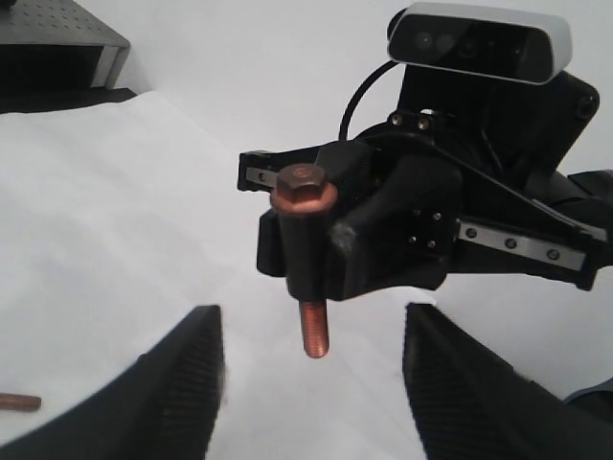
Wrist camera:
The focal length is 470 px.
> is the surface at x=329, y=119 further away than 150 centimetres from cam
no
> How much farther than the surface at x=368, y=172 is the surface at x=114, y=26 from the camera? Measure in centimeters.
57.5 centimetres
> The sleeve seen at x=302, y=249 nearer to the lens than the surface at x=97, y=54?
yes
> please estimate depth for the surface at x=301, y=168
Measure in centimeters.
13.8 centimetres
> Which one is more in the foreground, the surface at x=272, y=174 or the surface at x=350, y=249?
the surface at x=350, y=249
